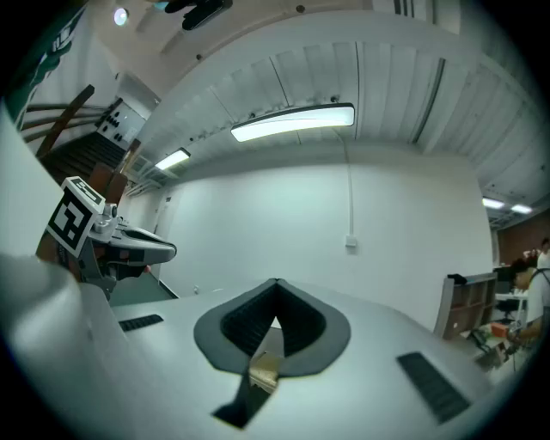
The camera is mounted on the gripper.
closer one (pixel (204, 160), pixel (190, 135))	Pixel (190, 135)
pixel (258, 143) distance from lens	5.6 feet
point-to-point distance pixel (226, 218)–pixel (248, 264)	2.2 feet
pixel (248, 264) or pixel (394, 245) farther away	Pixel (248, 264)
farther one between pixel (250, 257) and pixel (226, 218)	Pixel (226, 218)
